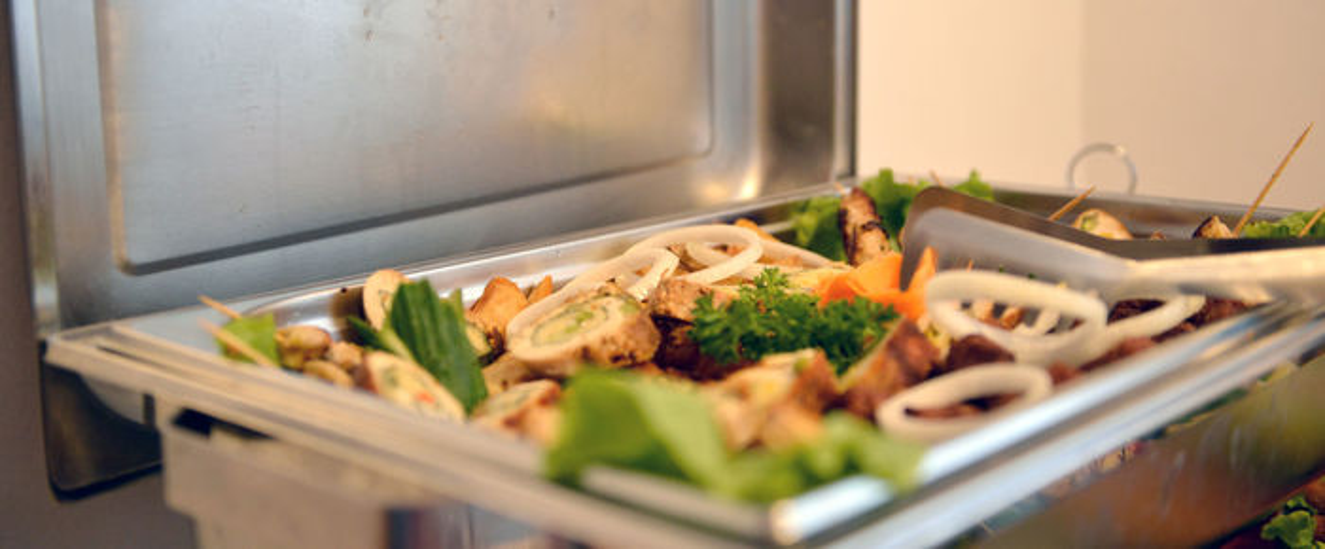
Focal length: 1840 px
Which is farther out, the sliced white onion at (1017, 294) or the carrot slice at (883, 284)?
the carrot slice
Tell which is farther away: the curly parsley garnish at (786, 324) or the green herb garnish at (699, 445).
the curly parsley garnish
I'd like the distance from the camera to the point at (424, 108). Give it in cm. No need to be exact.
99 cm
Estimate depth: the point at (640, 411). Give it in cm. No need to be exact.
56 cm
Find the depth of the point at (70, 309). Give it in cm. No need to be exact.
81 cm
Camera distance of the point at (574, 86) (cm)? No need to be exact.
109 cm
Find the distance between the green herb garnish at (699, 445) and the carrot slice at (883, 284). Give it in cm. No need to be exact.
32 cm
